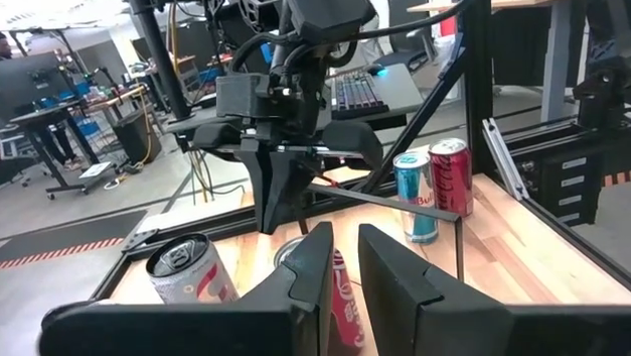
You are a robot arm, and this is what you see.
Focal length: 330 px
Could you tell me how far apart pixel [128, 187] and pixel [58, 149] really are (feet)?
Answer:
Somewhere around 3.7 ft.
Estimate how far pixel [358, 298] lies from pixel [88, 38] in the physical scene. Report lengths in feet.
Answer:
The distance is about 18.3 ft.
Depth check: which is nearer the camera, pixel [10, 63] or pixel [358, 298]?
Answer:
I'd say pixel [358, 298].
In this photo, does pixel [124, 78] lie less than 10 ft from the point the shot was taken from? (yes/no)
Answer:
no
